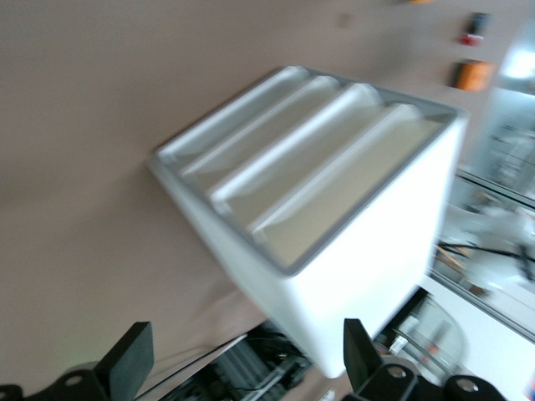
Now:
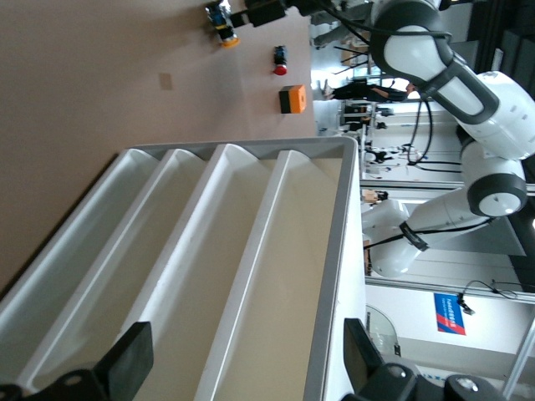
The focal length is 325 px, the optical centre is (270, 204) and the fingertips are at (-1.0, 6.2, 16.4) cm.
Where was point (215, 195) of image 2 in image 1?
[334, 117]
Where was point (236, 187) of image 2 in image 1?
[353, 120]
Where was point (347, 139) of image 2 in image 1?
[455, 110]
